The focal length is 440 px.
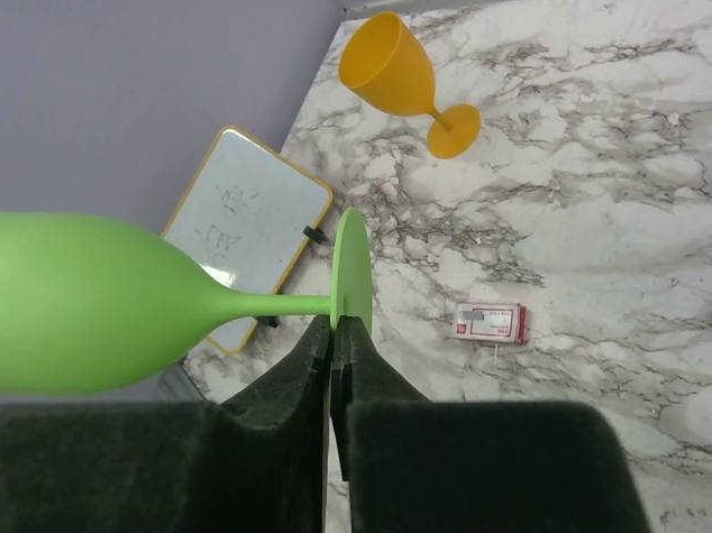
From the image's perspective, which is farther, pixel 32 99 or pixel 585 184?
pixel 32 99

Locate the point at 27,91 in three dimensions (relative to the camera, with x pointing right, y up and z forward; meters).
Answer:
(-0.449, 0.239, 0.599)

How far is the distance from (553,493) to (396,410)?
0.040ft

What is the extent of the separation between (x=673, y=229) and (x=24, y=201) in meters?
0.80

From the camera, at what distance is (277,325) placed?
66.7 cm

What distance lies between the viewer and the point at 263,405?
0.249ft

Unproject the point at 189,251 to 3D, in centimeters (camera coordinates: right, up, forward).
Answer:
(-25.9, 2.3, 68.6)

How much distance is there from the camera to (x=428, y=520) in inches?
1.15

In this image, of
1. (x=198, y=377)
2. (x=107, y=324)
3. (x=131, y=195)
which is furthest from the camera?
(x=198, y=377)

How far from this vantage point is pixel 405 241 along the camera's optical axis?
551mm

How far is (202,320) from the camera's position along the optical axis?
0.17 meters

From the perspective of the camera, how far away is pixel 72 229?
17.1cm

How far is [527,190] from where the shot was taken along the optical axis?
1.521ft

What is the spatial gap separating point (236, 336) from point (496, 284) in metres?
0.40

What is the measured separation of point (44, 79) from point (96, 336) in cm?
62.6

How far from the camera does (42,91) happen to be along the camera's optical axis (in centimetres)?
60.9

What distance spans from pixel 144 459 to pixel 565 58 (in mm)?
563

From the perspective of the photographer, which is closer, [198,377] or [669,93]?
[669,93]

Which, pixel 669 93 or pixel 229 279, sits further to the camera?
pixel 229 279

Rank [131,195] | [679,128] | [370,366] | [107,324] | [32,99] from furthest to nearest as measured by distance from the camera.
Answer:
[131,195] → [32,99] → [679,128] → [107,324] → [370,366]

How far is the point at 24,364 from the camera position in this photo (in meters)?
0.16

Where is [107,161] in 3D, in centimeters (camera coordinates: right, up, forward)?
(-38.7, 16.4, 68.4)

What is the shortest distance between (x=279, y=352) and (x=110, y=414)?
632 mm
